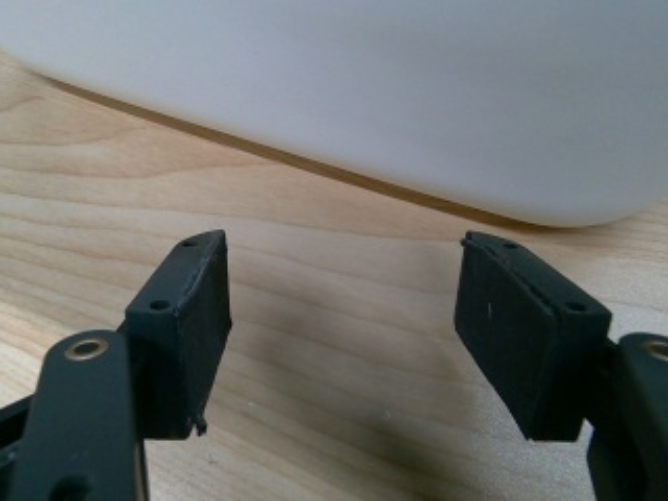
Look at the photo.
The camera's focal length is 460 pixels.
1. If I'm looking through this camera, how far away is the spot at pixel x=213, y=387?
In this image, the depth of the spot at pixel x=213, y=387 is roughly 4.5 inches.
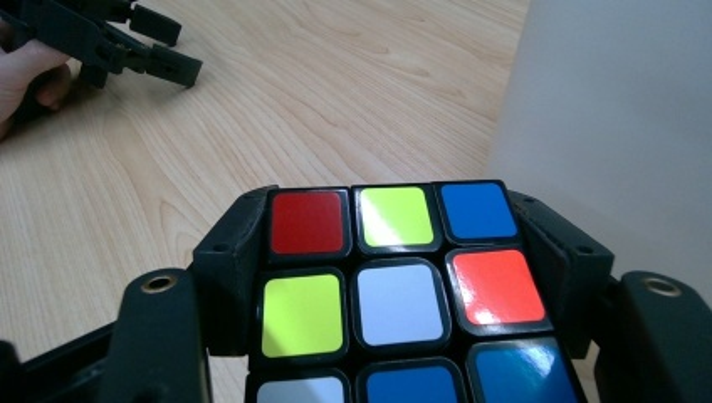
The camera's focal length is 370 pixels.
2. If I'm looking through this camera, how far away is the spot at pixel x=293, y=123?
In this image, the depth of the spot at pixel x=293, y=123 is roughly 10.9 inches.
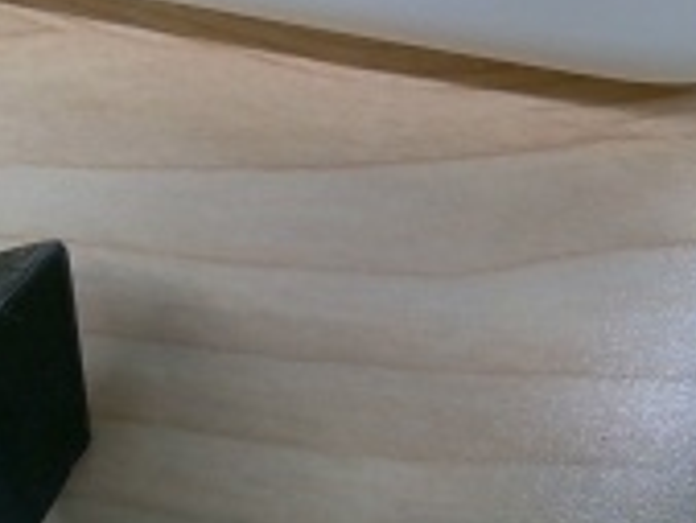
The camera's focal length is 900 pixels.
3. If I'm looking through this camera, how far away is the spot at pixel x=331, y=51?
In this image, the depth of the spot at pixel x=331, y=51 is roughly 4.9 inches.
